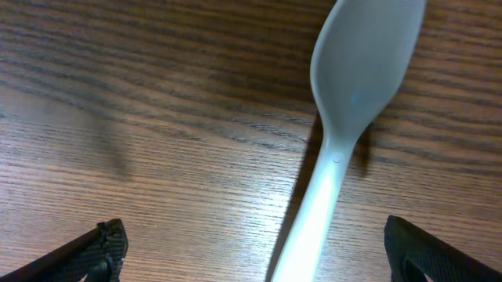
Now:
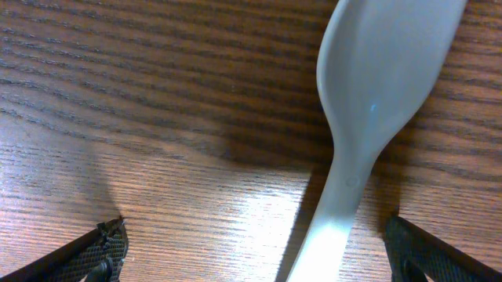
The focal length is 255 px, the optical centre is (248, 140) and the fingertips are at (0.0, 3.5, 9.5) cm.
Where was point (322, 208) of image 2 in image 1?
[313, 182]
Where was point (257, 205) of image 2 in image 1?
[261, 180]
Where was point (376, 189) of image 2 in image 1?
[359, 168]
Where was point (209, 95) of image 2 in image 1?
[224, 89]
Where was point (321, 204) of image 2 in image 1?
[313, 179]
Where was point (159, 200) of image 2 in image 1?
[180, 175]
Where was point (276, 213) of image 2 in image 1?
[276, 187]
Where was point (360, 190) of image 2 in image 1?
[344, 165]
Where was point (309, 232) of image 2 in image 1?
[302, 204]
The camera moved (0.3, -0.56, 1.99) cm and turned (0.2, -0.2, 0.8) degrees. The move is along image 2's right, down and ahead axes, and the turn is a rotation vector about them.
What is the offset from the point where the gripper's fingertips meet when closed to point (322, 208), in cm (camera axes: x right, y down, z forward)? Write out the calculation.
In image 1: (313, 182)
Lens distortion: small
With the camera's turn undone = (313, 182) rotated by (-0.2, 0.2, -0.8) degrees = (315, 182)
Disparity in y = 182 - 208 = -26 px
Pixels from centre = 182 - 140 = 42 px
Depth = (focal length · move down - pixels from centre · move ahead) / disparity = (255 · (-0.56) - 42 · 1.99) / (-26) = (-142.8 - 83.58) / (-26) = -226.38 / (-26) = 8.7 cm
Right of the camera = (x - centre x) · depth / focal length = (322 - 248) · 8.7 / 255 = 2.5 cm
Down from the camera = (y - centre y) · depth / focal length = (208 - 140) · 8.7 / 255 = 2.3 cm
From the fingertips = (right, down, depth) - fingertips = (2.5, 2.3, 8.7) - (0.0, 3.5, 9.5) = (2.5, -1.2, -0.8) cm
Between the fingers? maybe
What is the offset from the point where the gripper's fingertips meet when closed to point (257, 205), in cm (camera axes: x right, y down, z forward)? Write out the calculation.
In image 1: (261, 180)
Lens distortion: small
With the camera's turn undone = (261, 180) rotated by (-0.2, 0.2, -0.8) degrees = (262, 181)
Disparity in y = 181 - 205 = -24 px
Pixels from centre = 181 - 140 = 41 px
Depth = (focal length · move down - pixels from centre · move ahead) / disparity = (255 · (-0.56) - 41 · 1.99) / (-24) = (-142.8 - 81.59) / (-24) = -224.39 / (-24) = 9.3 cm
Right of the camera = (x - centre x) · depth / focal length = (257 - 248) · 9.3 / 255 = 0.3 cm
Down from the camera = (y - centre y) · depth / focal length = (205 - 140) · 9.3 / 255 = 2.4 cm
From the fingertips = (right, down, depth) - fingertips = (0.3, 2.4, 9.3) - (0.0, 3.5, 9.5) = (0.3, -1.1, -0.2) cm
Between the fingers? maybe
